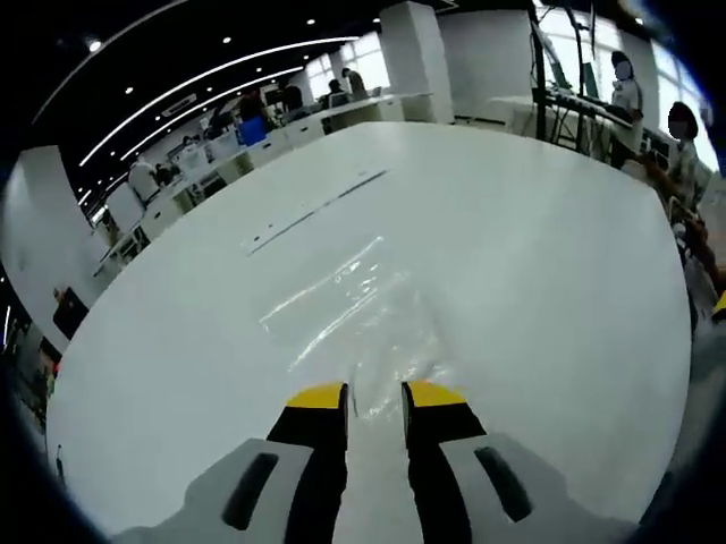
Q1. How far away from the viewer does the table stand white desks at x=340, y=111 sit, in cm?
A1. About 222.0 centimetres

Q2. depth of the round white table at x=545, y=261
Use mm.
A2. About 205 millimetres

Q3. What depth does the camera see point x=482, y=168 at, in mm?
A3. About 385 millimetres

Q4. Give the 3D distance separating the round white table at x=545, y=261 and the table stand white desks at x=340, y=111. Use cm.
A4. About 273.2 centimetres

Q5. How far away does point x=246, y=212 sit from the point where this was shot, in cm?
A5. About 48.1 centimetres

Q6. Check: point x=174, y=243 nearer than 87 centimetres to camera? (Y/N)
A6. Y

